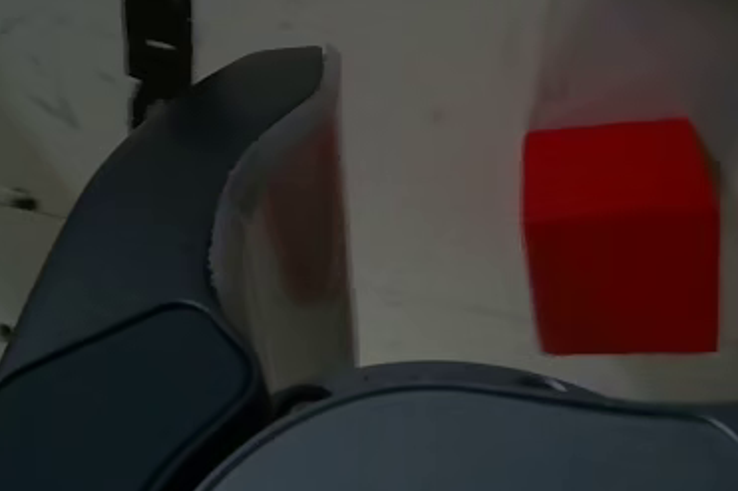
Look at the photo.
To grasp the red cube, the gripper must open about 4 cm.
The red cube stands 4 cm high.
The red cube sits 16 cm from the camera.
